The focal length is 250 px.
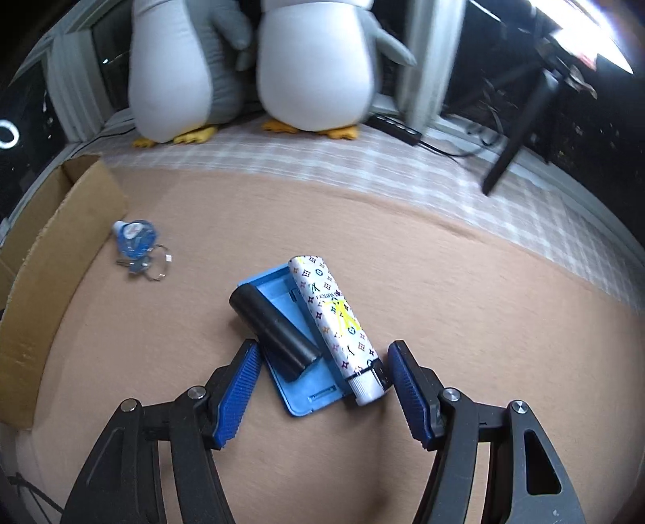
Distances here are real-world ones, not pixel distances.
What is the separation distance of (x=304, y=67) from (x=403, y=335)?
0.740ft

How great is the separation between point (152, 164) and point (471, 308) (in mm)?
341

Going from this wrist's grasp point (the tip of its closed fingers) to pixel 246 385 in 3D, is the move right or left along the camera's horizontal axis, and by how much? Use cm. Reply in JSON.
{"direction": "left", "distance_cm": 3.3}

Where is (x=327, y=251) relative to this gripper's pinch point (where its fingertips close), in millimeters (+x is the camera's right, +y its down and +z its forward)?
(1, -54, 25)

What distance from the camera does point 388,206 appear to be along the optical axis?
176mm

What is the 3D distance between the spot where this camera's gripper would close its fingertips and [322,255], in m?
0.056

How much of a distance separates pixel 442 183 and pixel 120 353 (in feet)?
0.945

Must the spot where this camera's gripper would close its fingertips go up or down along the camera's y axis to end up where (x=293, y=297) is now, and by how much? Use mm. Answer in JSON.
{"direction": "up", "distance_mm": 27}

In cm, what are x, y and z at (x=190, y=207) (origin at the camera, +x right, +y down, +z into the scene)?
(-10.8, -5.9, 17.5)

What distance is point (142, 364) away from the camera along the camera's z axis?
0.375 feet

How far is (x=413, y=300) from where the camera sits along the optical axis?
0.456 ft

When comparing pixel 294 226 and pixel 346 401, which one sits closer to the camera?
pixel 346 401

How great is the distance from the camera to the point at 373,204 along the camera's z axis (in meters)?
0.176

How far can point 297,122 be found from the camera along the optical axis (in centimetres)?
21.4

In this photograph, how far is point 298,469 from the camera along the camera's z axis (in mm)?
94

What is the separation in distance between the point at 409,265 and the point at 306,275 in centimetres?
7.1

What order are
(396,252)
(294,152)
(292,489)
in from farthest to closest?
(294,152), (396,252), (292,489)

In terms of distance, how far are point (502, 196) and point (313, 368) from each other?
24.5 centimetres

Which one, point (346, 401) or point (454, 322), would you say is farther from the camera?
point (454, 322)

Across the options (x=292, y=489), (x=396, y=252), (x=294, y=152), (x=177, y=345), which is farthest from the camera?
(x=294, y=152)

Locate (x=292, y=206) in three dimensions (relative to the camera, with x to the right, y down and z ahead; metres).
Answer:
(-0.023, -0.053, 0.174)

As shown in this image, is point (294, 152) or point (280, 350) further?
point (294, 152)

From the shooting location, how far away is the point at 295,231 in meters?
0.162

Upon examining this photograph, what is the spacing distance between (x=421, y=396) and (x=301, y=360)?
5.2 centimetres

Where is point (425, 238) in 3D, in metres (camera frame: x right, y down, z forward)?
(0.071, -0.029, 0.162)

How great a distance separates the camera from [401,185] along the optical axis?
0.193 meters

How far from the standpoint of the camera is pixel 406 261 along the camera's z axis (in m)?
0.153
